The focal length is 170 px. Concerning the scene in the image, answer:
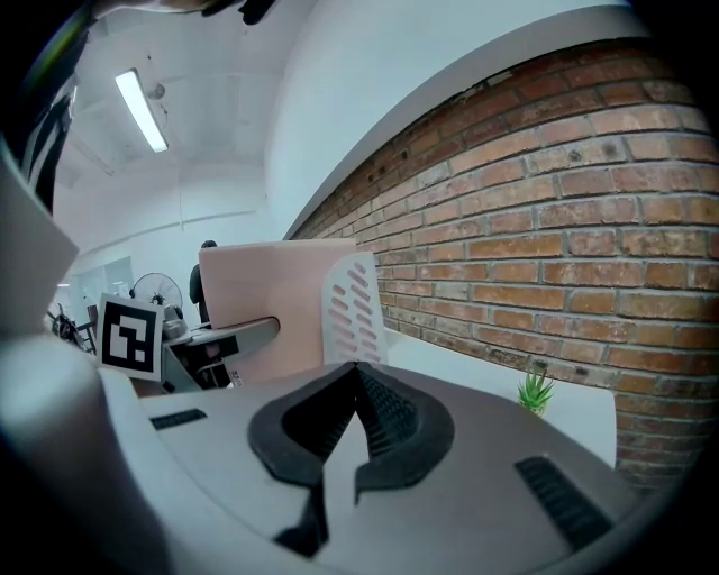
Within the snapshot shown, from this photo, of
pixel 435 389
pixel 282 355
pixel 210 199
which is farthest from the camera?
pixel 210 199

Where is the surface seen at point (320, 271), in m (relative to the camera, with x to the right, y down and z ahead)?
(-0.053, -0.014, 0.218)

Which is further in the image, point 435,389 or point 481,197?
point 481,197

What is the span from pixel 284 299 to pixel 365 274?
0.133 metres

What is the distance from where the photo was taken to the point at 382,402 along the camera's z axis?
77 mm

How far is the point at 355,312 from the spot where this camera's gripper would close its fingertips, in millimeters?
161

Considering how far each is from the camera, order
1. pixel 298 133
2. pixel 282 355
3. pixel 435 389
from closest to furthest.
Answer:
pixel 435 389
pixel 282 355
pixel 298 133

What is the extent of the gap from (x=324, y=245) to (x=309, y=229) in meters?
1.308

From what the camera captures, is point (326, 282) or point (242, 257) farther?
point (326, 282)

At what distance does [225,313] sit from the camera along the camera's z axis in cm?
16.6

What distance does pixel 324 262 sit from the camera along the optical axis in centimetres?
22.1

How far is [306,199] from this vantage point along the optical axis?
3.065 feet

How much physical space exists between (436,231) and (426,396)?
49.7 centimetres

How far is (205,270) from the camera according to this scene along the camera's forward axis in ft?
0.505

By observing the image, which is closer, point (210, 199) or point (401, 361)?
point (401, 361)

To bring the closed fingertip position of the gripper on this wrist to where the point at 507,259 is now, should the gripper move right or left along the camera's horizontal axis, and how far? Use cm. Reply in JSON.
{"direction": "right", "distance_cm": 35.4}

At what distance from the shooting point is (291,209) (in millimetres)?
1249

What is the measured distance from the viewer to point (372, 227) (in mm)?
718

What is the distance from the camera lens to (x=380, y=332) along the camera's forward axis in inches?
11.77

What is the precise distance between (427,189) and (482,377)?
1.733 ft

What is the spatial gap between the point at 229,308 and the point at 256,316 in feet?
0.111

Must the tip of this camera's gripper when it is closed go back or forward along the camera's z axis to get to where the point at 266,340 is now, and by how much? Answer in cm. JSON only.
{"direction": "forward", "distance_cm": 7.5}

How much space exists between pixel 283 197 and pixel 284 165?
0.944ft

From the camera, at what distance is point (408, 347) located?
51.4 centimetres

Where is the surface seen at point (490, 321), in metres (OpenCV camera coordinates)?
(0.349, 0.108, 0.388)

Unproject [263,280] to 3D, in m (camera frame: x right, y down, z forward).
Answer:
(-0.120, -0.002, 0.193)

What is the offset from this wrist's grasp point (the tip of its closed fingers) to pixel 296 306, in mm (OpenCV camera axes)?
(-74, -23, 97)
